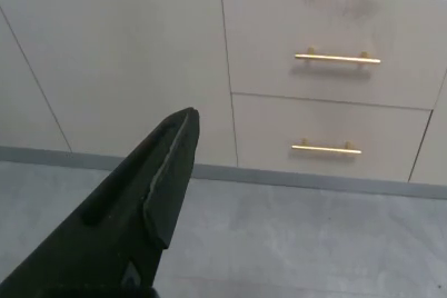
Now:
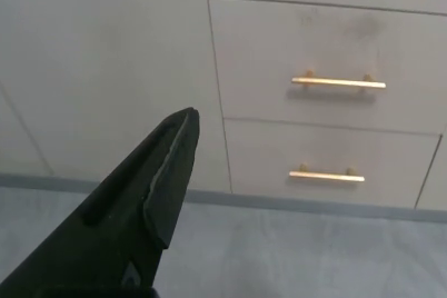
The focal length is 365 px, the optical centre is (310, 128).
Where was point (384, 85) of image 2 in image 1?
[379, 61]
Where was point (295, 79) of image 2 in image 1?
[298, 55]
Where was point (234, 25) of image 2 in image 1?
[243, 5]
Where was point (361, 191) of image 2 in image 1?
[359, 165]
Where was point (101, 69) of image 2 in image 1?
[121, 47]
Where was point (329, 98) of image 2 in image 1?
[329, 74]
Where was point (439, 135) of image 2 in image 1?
[430, 109]
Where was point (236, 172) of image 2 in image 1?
[242, 147]
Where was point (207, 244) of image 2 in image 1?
[214, 215]
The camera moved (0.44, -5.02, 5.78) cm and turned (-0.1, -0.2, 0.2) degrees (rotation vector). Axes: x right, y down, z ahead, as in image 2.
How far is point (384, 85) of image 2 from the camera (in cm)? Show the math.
In image 1: (379, 61)
Lens distortion: small
Corrected for the turn = (379, 61) rotated by (0.1, 0.2, -0.2) degrees = (380, 60)
Disparity in y = 60 - 85 = -25 px
Pixels from centre = 60 - 128 = -68 px
Depth = (focal length * move down - pixels from centre * move ahead) / disparity = (365 * (-5.02) - (-68) * 5.78) / (-25) = (-1832.3 - (-393.04)) / (-25) = -1439.26 / (-25) = 57.6 cm
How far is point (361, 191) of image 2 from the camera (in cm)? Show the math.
In image 1: (359, 165)
Lens distortion: small
Corrected for the turn = (359, 165) rotated by (0.1, 0.2, -0.2) degrees = (360, 164)
Disparity in y = 164 - 191 = -27 px
Pixels from centre = 164 - 128 = 36 px
Depth = (focal length * move down - pixels from centre * move ahead) / disparity = (365 * (-5.02) - 36 * 5.78) / (-27) = (-1832.3 - 208.08) / (-27) = -2040.38 / (-27) = 75.6 cm
